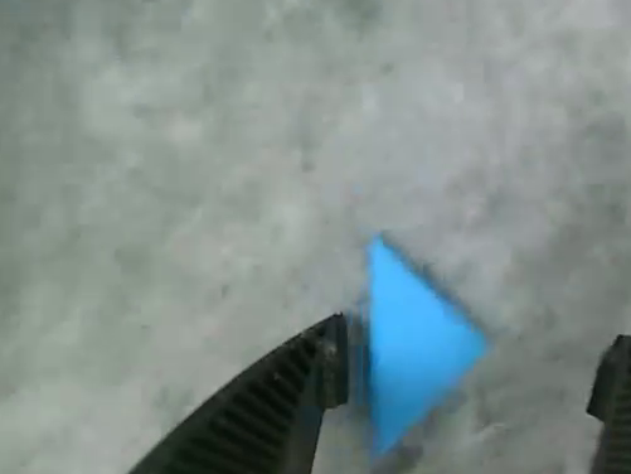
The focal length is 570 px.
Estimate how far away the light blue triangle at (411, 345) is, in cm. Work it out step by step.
Actual size ~ 2.6 cm
Endpoints: (368, 345), (485, 345)
Size in the image = 485 - 368 = 117 px
Distance from the camera = focal length * actual size / size in the image = 570 * 2.6 / 117 = 12.7 cm
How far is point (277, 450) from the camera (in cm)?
8.9
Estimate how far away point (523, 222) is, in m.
0.132
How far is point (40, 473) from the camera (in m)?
0.122
